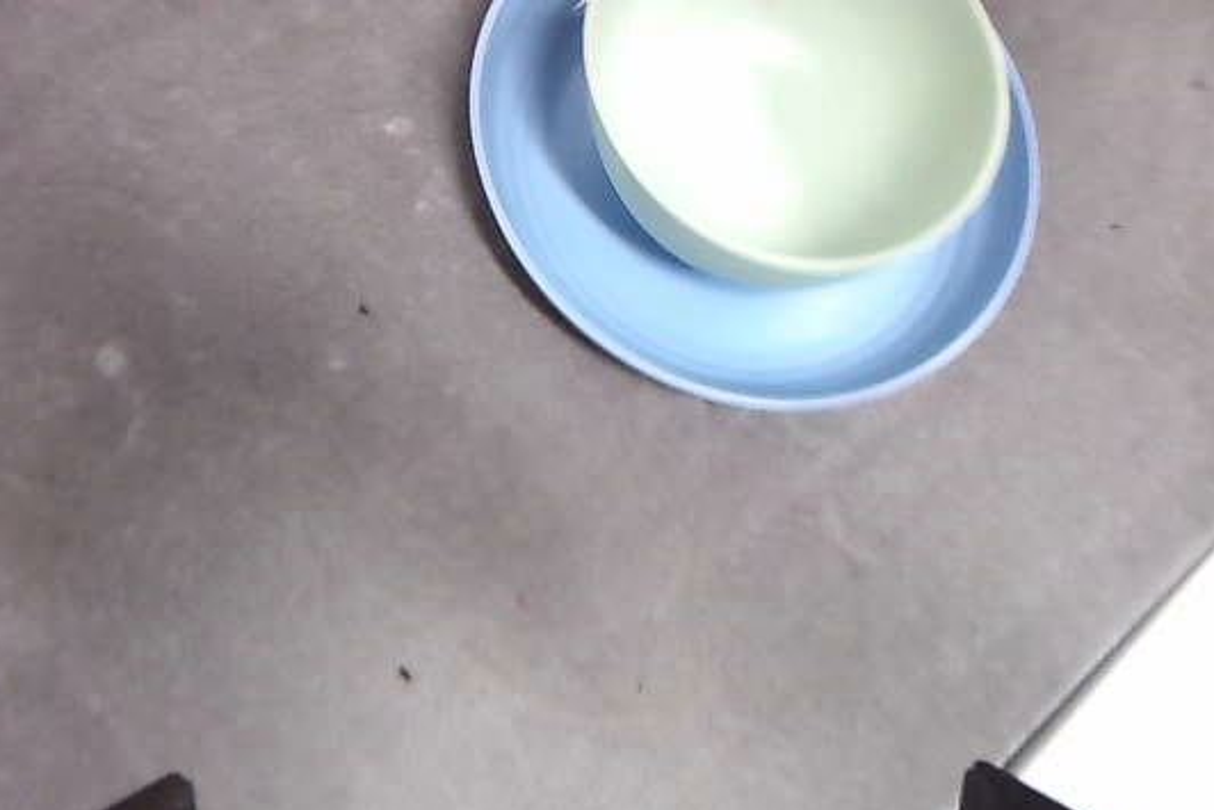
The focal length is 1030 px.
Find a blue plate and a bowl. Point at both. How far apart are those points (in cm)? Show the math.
Blue plate: at (847, 341), depth ≈ 36.8 cm
Bowl: at (790, 142), depth ≈ 38.7 cm
Offset across the image ≈ 7.9 cm
Depth offset = 38.7 − 36.8 = 1.9 cm
Distance = √(offset across the image² + depth offset²) = √(7.9² + 1.9²) = 8.1 cm
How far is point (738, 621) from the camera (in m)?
0.344
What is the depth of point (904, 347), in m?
0.363
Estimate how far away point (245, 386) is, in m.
0.335
